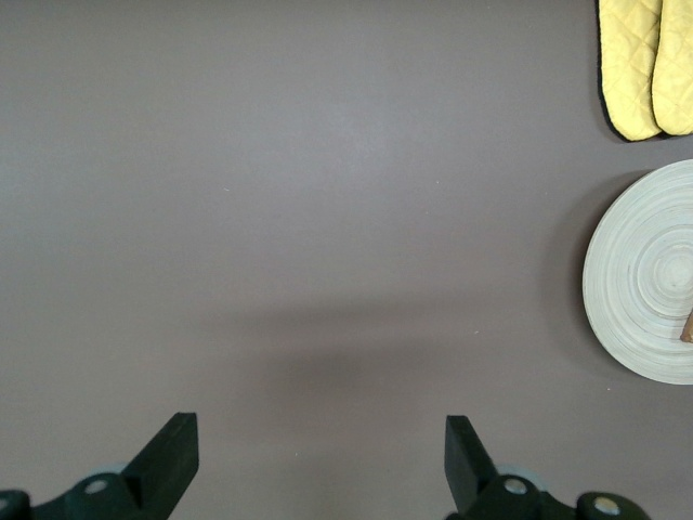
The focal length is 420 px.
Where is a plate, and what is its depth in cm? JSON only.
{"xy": [639, 262], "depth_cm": 55.4}
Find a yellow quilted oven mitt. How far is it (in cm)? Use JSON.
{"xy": [629, 22], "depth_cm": 51.9}
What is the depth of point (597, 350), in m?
0.588
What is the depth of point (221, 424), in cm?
60.1
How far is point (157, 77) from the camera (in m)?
0.541
